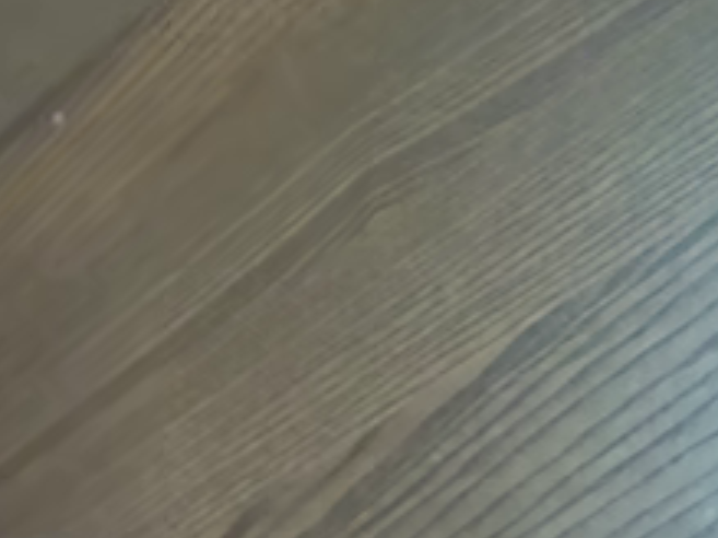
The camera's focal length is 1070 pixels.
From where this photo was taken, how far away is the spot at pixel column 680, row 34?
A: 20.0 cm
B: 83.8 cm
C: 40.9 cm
C
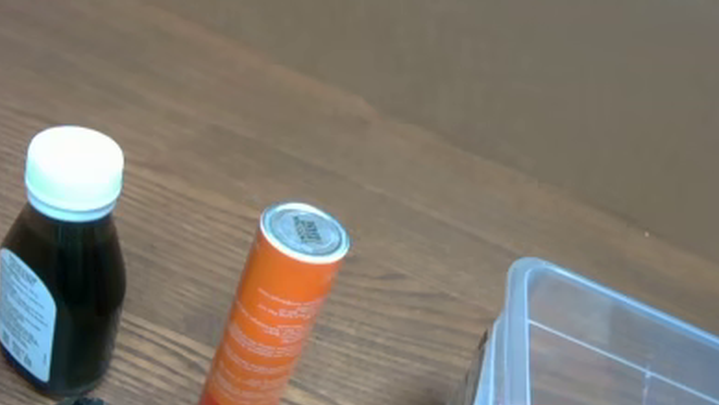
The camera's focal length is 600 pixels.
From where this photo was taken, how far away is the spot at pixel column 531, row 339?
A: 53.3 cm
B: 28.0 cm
B
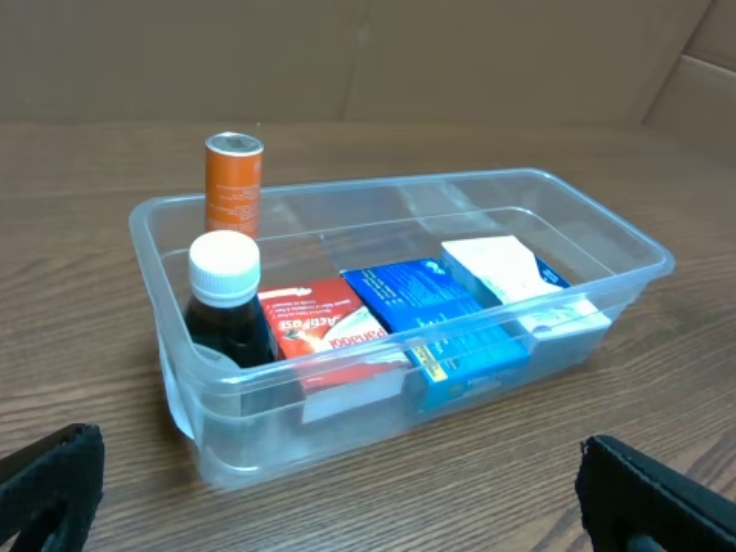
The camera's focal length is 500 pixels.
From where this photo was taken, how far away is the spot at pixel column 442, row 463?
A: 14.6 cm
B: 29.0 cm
B
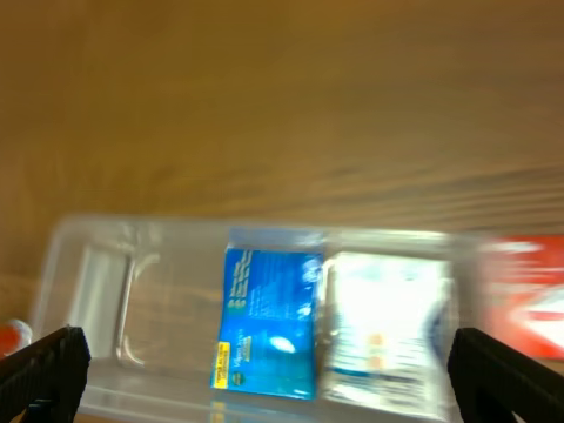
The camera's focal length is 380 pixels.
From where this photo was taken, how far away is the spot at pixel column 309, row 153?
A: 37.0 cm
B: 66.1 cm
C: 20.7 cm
A
